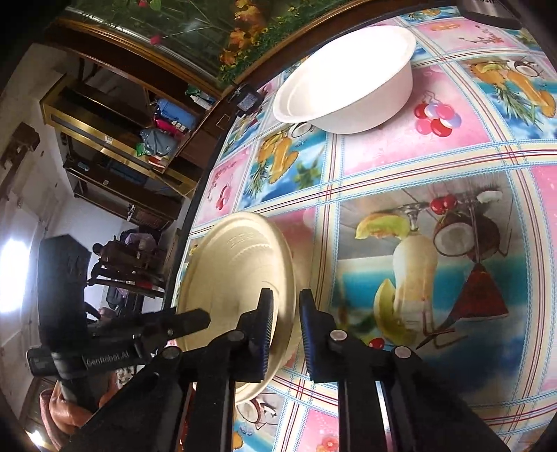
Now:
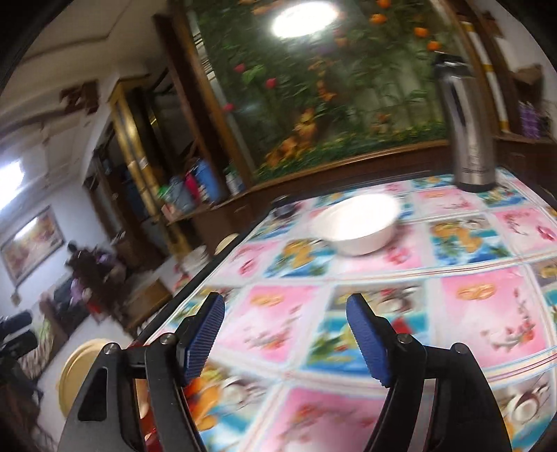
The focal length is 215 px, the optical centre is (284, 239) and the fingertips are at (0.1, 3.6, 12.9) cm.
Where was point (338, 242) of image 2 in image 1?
[325, 117]
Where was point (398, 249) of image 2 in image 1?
[433, 108]
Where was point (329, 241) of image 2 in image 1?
[312, 120]
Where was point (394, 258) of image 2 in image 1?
[432, 124]
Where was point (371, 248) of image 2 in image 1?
[385, 114]
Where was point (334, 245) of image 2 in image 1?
[322, 124]
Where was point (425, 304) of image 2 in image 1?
[523, 235]
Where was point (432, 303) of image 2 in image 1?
[534, 232]
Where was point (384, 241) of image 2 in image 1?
[403, 95]
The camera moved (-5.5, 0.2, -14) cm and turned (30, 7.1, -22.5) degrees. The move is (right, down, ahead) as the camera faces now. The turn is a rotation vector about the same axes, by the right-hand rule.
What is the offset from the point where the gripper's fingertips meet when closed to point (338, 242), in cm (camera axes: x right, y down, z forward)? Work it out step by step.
Same point in image 1: (325, 117)
Lens distortion: too large to triangulate
Depth by eye ≈ 30.7 cm
Right of the camera ≈ 7.9 cm
Down from the camera ≈ 0.4 cm
Offset = (right, down, depth) - fingertips = (7.9, 0.4, 30.7) - (0.1, 3.6, 12.9) = (7.8, -3.2, 17.8) cm
Would closing now pinch that exact spot? no
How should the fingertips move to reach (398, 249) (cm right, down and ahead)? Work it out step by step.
Same point in image 1: (433, 108)
Lens distortion: too large to triangulate
Depth by eye ≈ 29.7 cm
Right of the camera ≈ 17.6 cm
Down from the camera ≈ 1.6 cm
Offset = (right, down, depth) - fingertips = (17.6, 1.6, 29.7) - (0.1, 3.6, 12.9) = (17.5, -2.0, 16.8) cm
Would closing now pinch that exact spot? no
